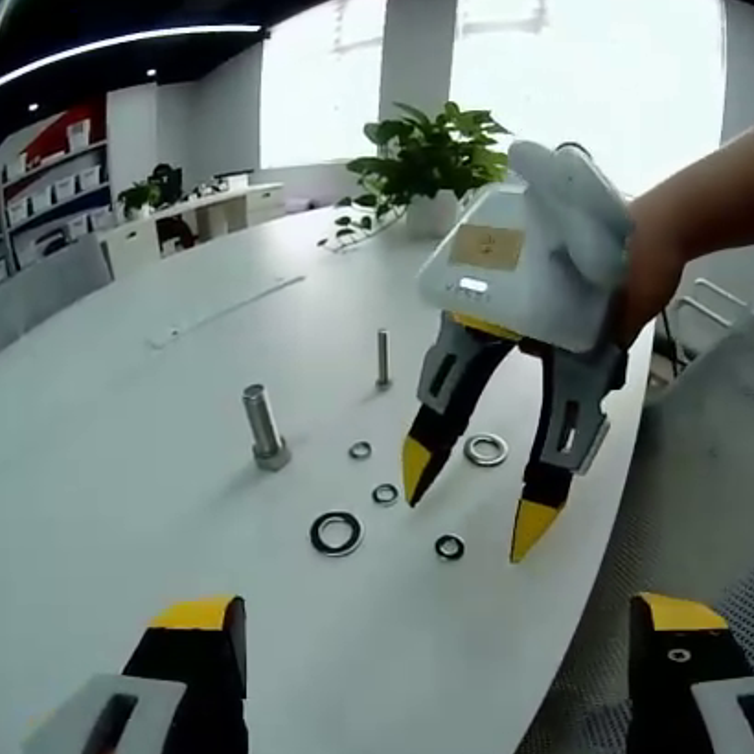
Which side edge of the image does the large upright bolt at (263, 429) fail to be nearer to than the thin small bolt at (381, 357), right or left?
Right.
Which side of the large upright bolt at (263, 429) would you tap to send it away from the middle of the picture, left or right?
Right.
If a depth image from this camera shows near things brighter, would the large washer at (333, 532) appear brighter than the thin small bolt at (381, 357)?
Yes.
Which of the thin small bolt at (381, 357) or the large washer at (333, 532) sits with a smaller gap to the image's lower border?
The large washer.
